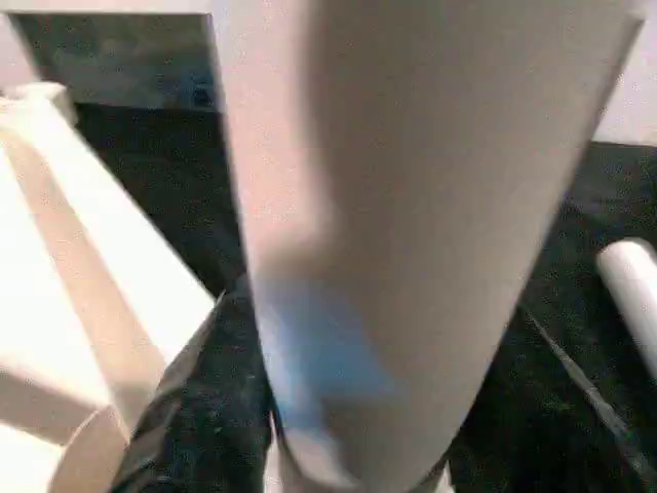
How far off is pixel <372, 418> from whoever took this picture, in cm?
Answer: The depth is 6.6 cm.
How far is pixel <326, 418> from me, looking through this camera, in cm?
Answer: Approximately 6.8 cm.
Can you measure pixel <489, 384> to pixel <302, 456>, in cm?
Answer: Looks like 3.7 cm.
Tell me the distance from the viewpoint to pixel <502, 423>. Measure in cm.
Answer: That's 6.8 cm.
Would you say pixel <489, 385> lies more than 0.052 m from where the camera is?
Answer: yes
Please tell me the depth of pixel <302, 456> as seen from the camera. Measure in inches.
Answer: I'd say 3.0 in.
